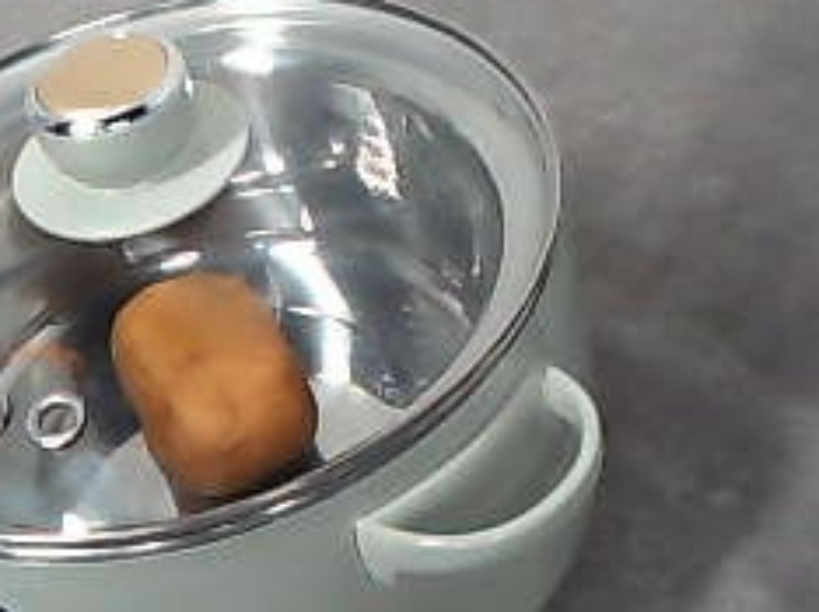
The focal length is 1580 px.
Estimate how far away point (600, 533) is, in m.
0.533
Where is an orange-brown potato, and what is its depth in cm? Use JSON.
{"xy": [204, 361], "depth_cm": 48.9}
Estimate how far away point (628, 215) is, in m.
0.635
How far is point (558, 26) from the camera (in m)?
0.730
